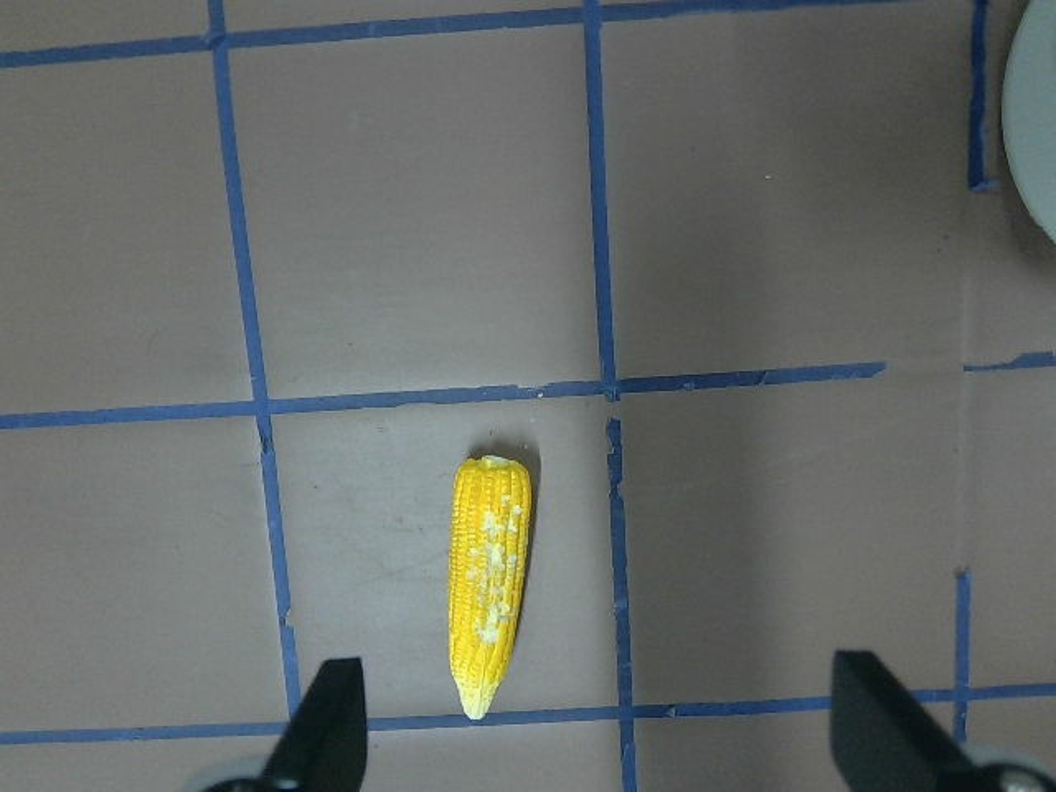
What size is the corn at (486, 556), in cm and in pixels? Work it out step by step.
True size: about 17.8 cm
Endpoints: (474, 718), (495, 457)
Size in pixels = sqrt((495 - 474)^2 + (718 - 457)^2) = 262 px
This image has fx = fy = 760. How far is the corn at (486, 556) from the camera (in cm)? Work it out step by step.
Depth = focal length * true size / size in pixels = 760 * 17.8 / 262 = 51.6 cm
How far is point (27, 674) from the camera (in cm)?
55.1
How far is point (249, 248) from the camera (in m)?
0.500
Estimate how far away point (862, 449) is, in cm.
51.5
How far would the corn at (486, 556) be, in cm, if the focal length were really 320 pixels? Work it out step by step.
Depth = focal length * true size / size in pixels = 320 * 17.8 / 262 = 21.7 cm
